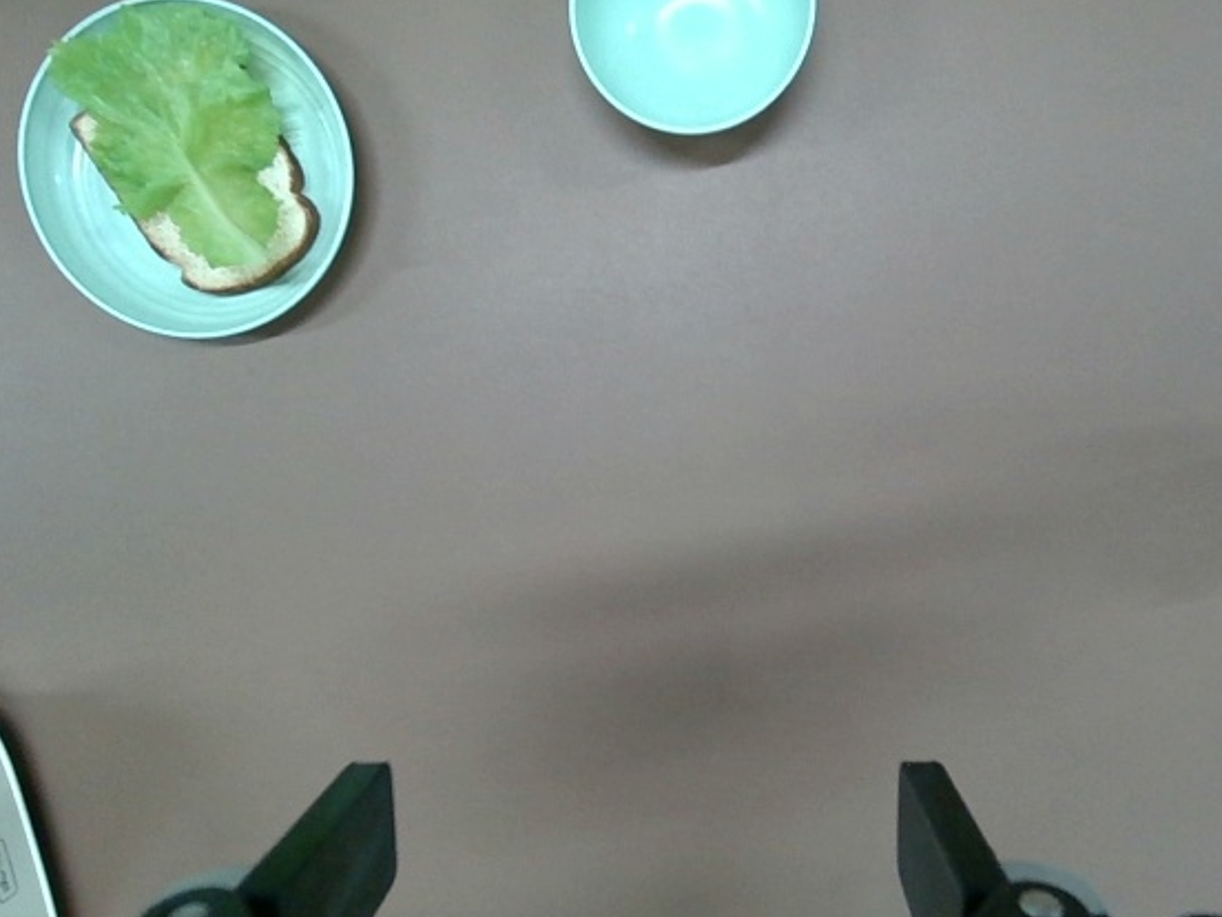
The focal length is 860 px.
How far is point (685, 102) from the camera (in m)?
0.503
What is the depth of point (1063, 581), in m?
0.550
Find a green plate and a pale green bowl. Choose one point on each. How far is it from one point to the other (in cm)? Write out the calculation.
Green plate: pixel (98, 246), depth ~ 52.0 cm
Pale green bowl: pixel (691, 9), depth ~ 50.2 cm
Difference in the image plane ~ 38.8 cm
Depth difference = 52.0 - 50.2 = 1.8 cm
Distance = sqrt(difference in the image plane**2 + depth difference**2) = sqrt(38.8**2 + 1.8**2) = 38.8 cm
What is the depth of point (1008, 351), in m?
0.531
